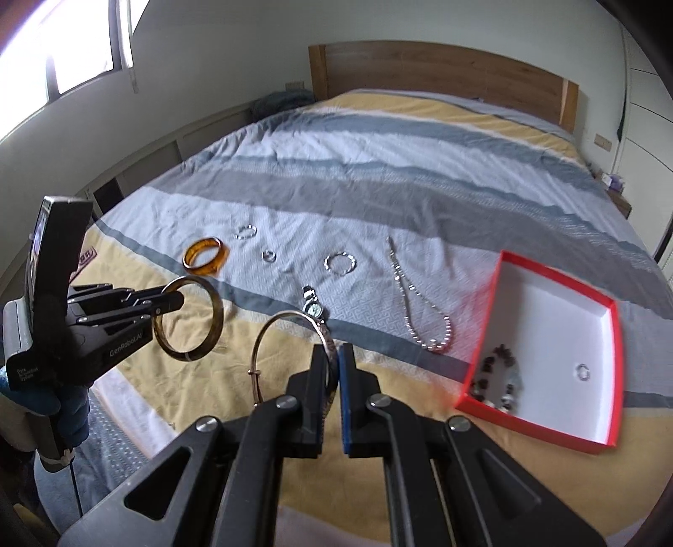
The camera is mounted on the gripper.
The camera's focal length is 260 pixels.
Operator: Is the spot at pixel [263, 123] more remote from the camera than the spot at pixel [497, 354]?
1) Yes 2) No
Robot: 1)
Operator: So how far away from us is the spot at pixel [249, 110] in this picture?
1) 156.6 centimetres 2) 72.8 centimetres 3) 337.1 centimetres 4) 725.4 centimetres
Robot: 1)
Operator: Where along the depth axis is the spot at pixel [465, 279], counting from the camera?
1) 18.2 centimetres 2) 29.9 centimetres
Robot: 2)
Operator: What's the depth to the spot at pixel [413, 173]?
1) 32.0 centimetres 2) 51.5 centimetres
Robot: 2)
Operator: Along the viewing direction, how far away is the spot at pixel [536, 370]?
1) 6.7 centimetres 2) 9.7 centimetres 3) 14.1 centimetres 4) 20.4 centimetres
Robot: 4)
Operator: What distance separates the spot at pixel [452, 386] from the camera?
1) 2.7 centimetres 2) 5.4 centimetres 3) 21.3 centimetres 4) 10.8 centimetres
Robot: 3)
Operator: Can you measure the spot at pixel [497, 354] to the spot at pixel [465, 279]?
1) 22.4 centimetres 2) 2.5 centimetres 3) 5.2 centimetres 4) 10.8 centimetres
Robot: 4)
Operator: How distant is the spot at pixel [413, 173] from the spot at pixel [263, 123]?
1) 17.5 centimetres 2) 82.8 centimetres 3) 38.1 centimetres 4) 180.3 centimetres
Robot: 2)
